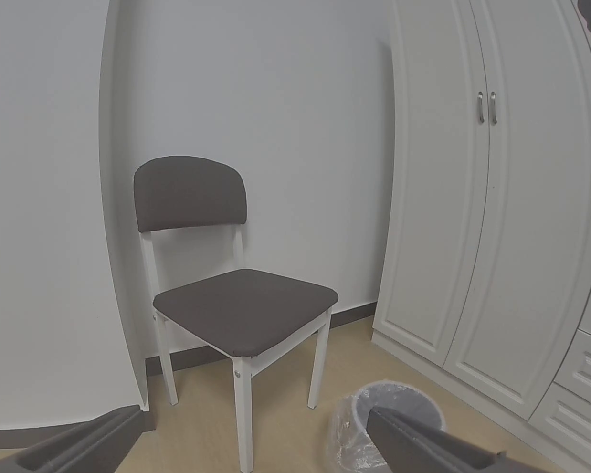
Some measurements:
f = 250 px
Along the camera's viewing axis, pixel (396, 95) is 101.7 cm out.
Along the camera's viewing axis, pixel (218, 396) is 72.9 cm out.
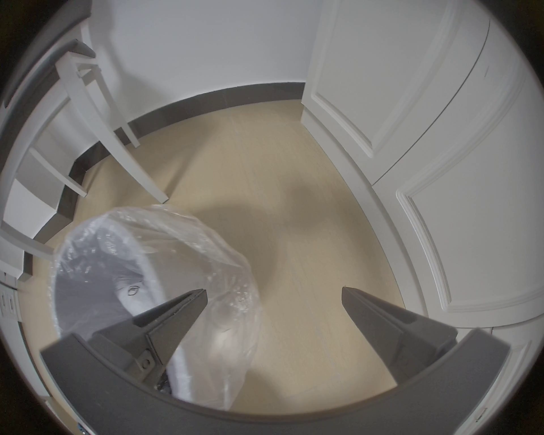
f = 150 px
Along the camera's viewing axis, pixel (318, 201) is 39.9 cm out.
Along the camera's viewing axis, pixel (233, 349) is 24.8 cm out.
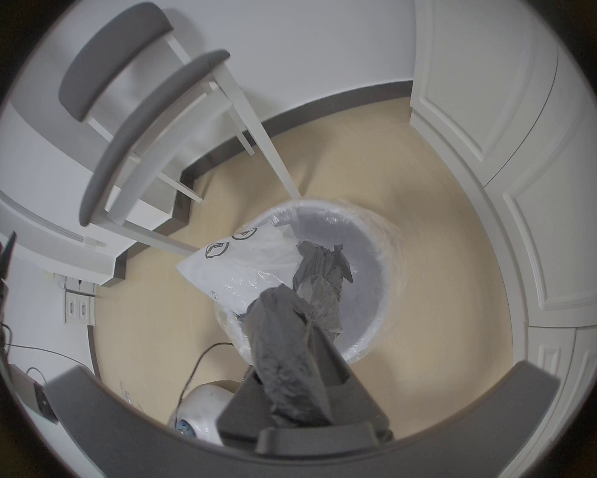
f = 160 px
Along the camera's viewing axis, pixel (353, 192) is 47.6 cm out.
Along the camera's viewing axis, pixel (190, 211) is 69.4 cm out.
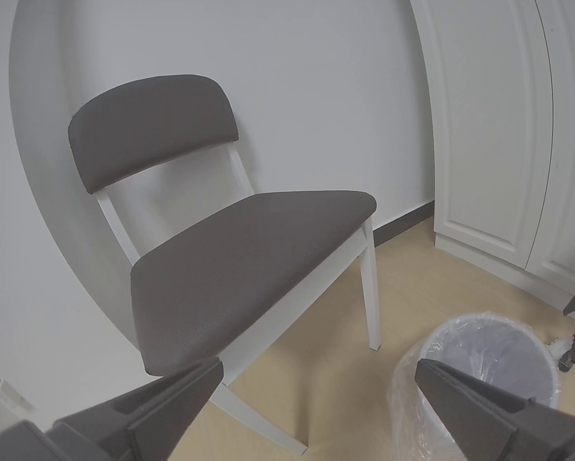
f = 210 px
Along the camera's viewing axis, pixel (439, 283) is 63.7 cm out.
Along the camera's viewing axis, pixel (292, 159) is 70.8 cm out.
